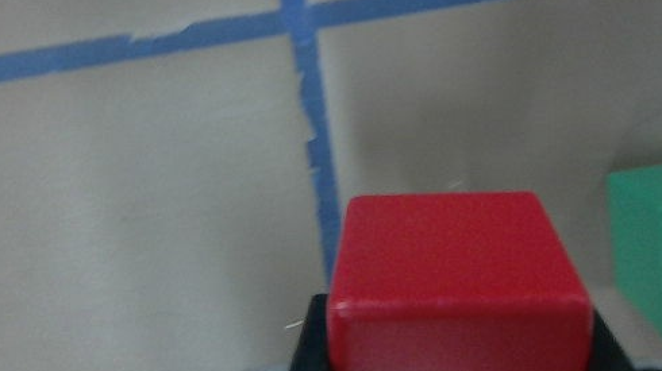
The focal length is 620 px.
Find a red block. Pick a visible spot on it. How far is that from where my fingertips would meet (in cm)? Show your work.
Where the fingertips would meet: at (446, 326), depth ≈ 16.0 cm
Red block: at (462, 309), depth ≈ 10.7 cm
Ahead = object depth - fingertip depth = 10.7 - 16.0 = -5.3 cm
Right of the fingertips ≈ -0.1 cm
Down from the fingertips ≈ -2.2 cm
Distance = √(ahead² + right² + down²) = √((-5.3)² + (-0.1)² + (-2.2)²) = 5.7 cm
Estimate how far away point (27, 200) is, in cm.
24.8
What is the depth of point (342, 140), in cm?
25.3
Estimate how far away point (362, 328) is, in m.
0.108
